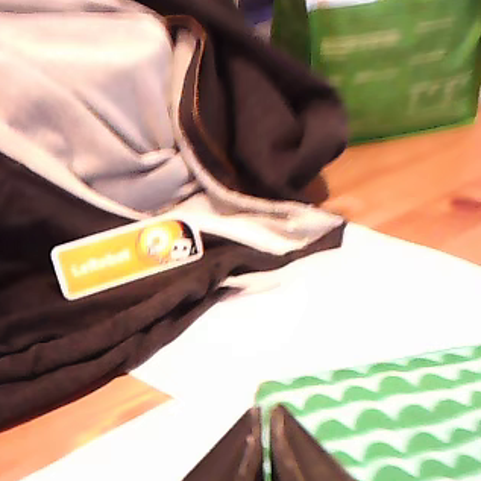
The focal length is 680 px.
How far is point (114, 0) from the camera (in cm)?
51.5
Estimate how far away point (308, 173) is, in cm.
50.2
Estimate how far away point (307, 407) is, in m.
0.309
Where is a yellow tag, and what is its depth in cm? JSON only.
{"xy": [96, 263], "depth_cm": 45.6}
